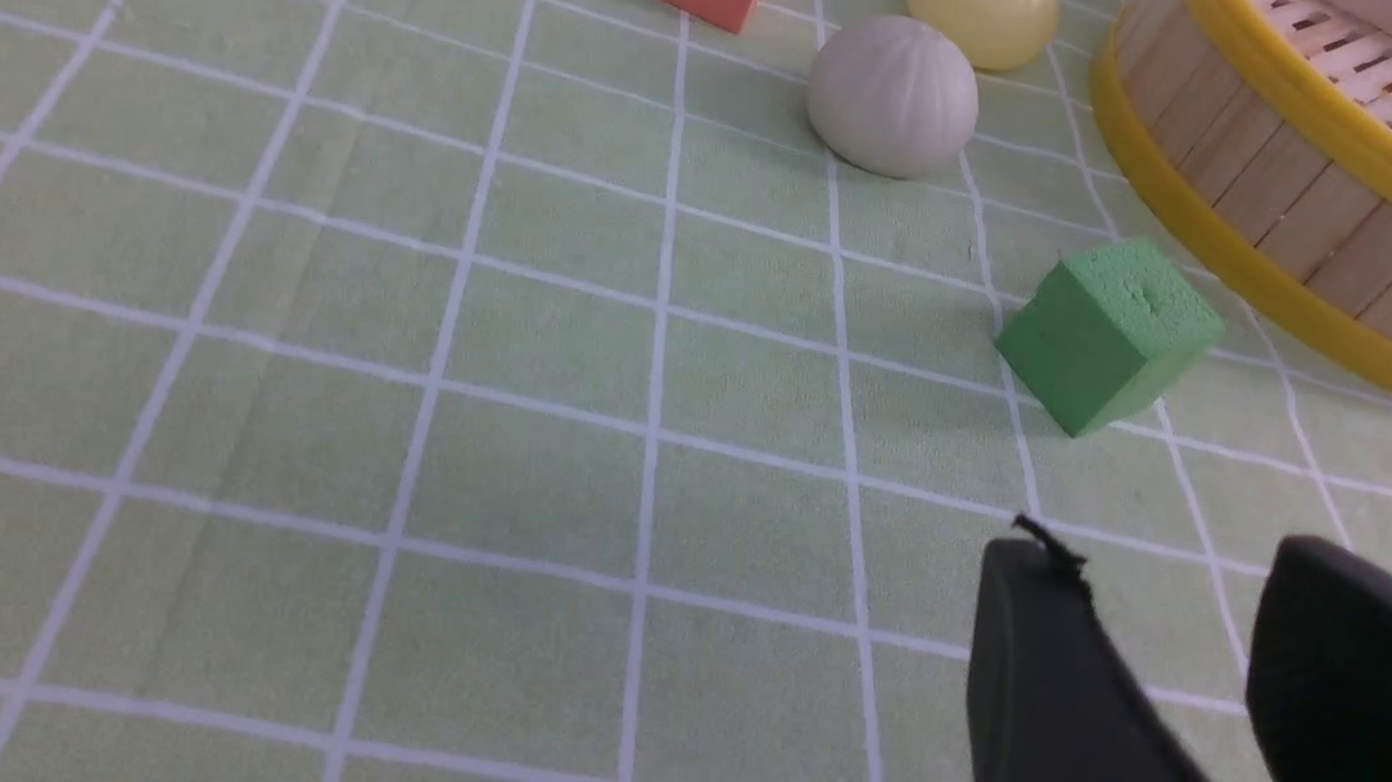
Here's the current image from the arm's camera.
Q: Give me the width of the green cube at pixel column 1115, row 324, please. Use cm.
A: 4.8
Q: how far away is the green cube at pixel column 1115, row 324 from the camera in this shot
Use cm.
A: 28.0
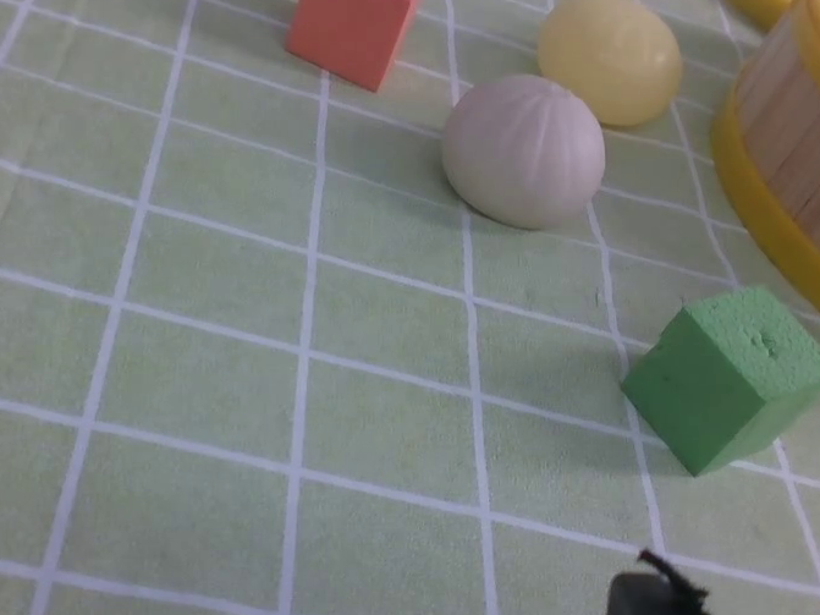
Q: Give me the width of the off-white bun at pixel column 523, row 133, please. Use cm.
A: 5.1
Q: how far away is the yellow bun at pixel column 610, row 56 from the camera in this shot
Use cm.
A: 38.7
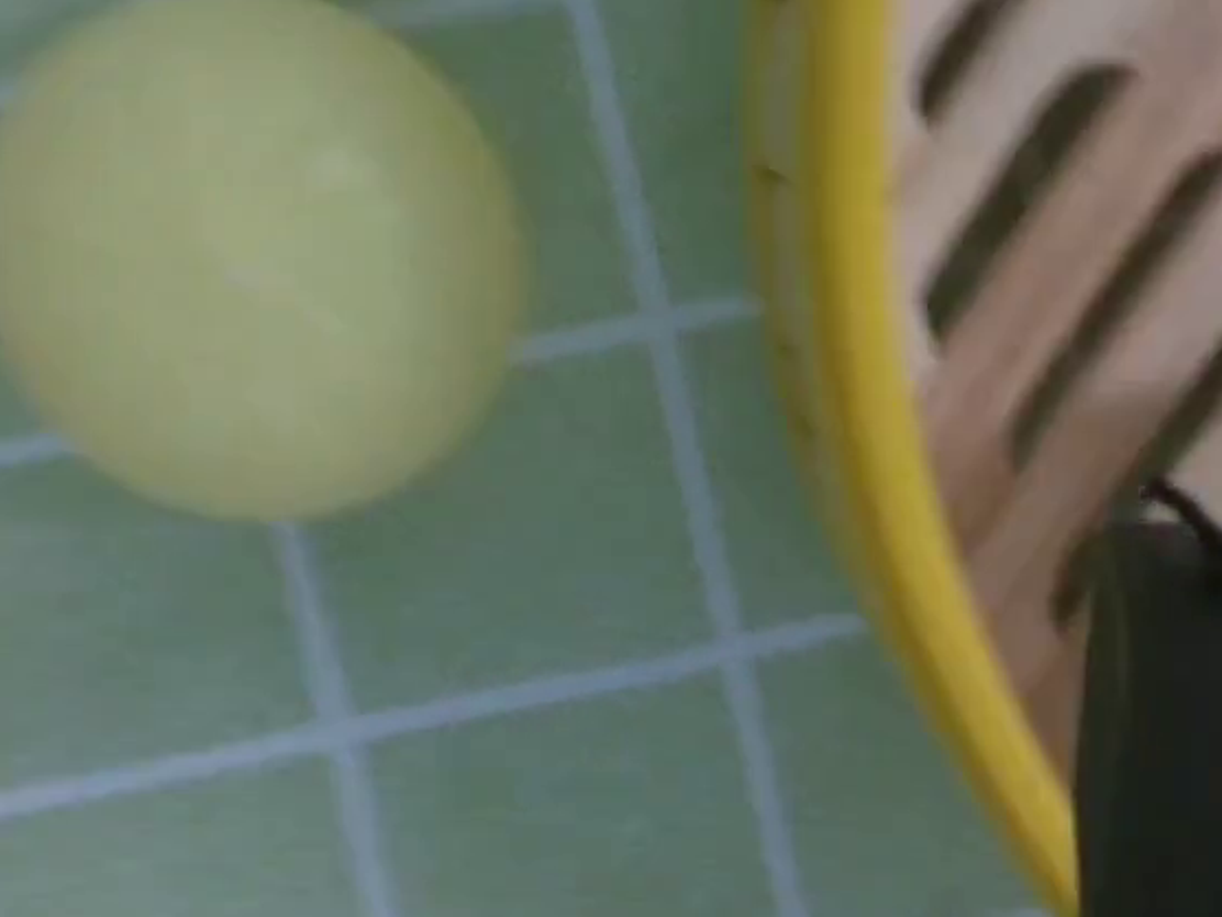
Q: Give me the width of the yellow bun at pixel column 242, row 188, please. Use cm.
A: 5.0
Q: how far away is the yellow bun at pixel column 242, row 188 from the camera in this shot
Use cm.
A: 18.6
